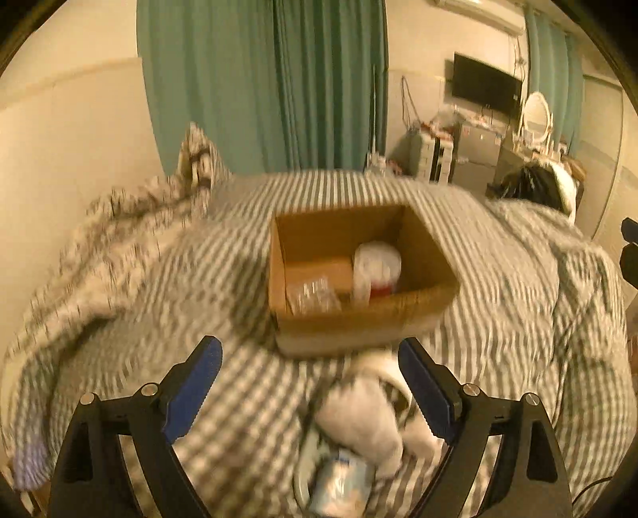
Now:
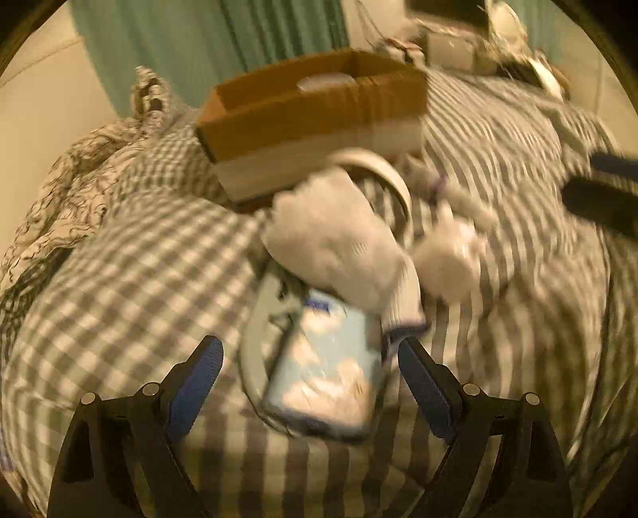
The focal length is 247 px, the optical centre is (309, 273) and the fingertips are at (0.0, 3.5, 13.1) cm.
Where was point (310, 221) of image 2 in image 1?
[347, 416]
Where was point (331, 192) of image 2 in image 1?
[365, 397]
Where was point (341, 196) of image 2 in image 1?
[370, 401]
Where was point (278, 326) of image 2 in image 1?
[314, 462]
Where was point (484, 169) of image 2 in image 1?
[478, 347]
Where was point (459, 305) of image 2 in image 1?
[424, 459]
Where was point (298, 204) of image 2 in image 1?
[342, 402]
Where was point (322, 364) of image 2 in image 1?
[342, 492]
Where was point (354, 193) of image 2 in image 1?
[379, 399]
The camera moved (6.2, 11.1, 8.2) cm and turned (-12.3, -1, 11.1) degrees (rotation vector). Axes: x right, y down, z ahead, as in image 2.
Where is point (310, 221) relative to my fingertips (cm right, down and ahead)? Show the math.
Same point in image 1: (347, 416)
Lens distortion: too large to triangulate
Estimated depth ≈ 14.5 cm
Right of the camera = (x - centre x) · depth / focal length = (310 - 309) · 14.5 / 247 = 0.1 cm
Down from the camera = (y - centre y) · depth / focal length = (221 - 273) · 14.5 / 247 = -3.1 cm
Offset = (right, down, depth) - fingertips = (0.1, -3.1, 14.5) - (0.0, 3.5, 13.1) = (0.1, -6.6, 1.4) cm
Between the fingers? no
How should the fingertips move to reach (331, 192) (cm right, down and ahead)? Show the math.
Same point in image 1: (365, 397)
Lens distortion: too large to triangulate
Estimated depth ≈ 14.9 cm
Right of the camera ≈ 1.4 cm
Down from the camera ≈ -5.1 cm
Offset = (right, down, depth) - fingertips = (1.4, -5.1, 14.9) - (0.0, 3.5, 13.1) = (1.4, -8.6, 1.8) cm
Between the fingers? no
